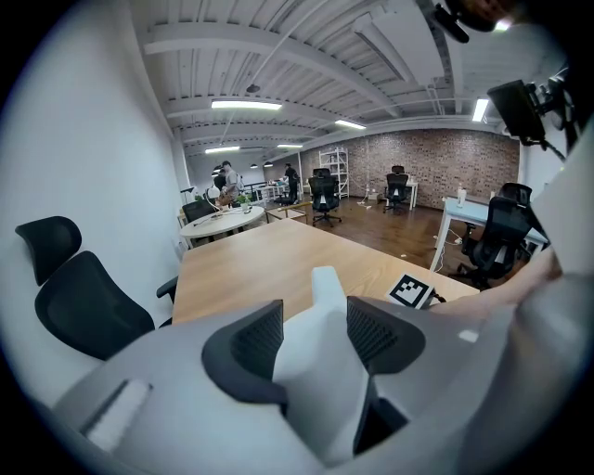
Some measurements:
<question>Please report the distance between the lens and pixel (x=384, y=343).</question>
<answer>roughly 58 millimetres</answer>
